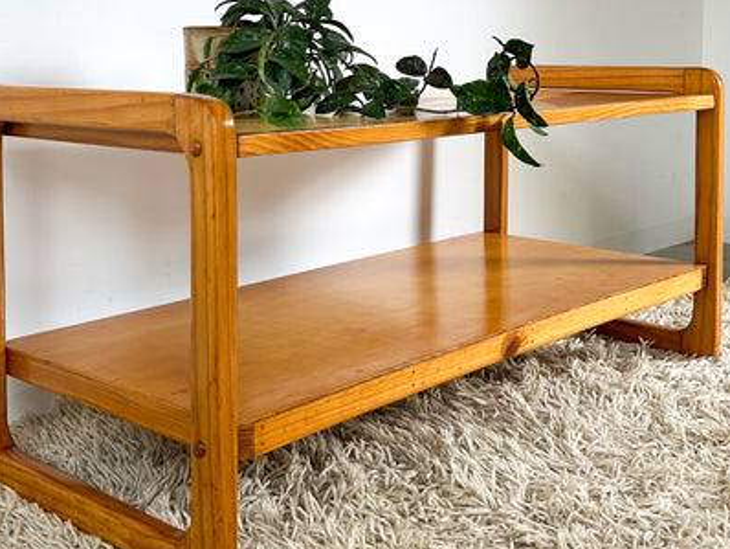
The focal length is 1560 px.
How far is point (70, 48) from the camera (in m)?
2.142
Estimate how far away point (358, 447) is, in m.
1.967
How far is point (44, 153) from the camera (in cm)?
212.1
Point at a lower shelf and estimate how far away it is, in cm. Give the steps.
Position in the image: (349, 333)
Edge pixels: (19, 377), (701, 267)
Span in pixels = sqrt((701 - 19)^2 + (377 - 267)^2) = 691 px
True span: about 87.4 cm
Distance from the camera = focal length * true span / span in pixels = 1560 * 87.4 / 691 = 197.3 cm
